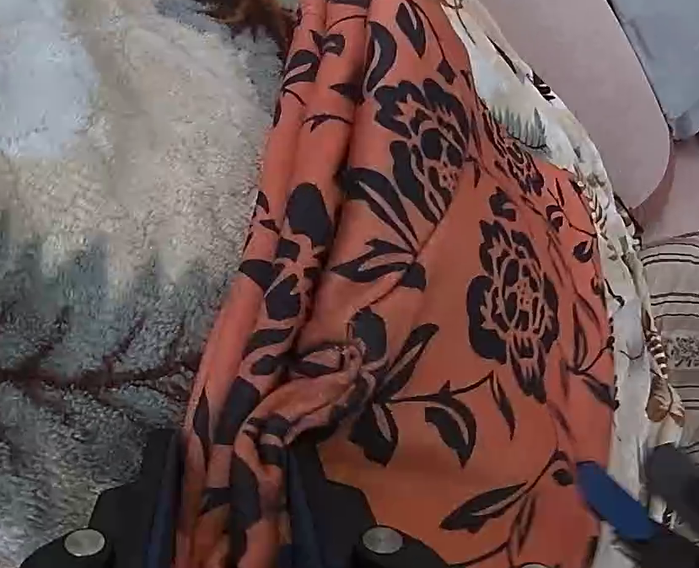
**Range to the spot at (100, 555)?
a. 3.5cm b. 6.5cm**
b

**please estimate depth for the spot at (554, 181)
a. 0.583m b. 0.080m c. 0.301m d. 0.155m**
c

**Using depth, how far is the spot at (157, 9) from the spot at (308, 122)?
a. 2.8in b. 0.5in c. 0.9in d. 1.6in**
a

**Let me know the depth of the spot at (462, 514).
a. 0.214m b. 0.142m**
b

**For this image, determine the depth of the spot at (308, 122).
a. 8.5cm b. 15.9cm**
b

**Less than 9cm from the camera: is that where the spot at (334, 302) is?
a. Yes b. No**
b

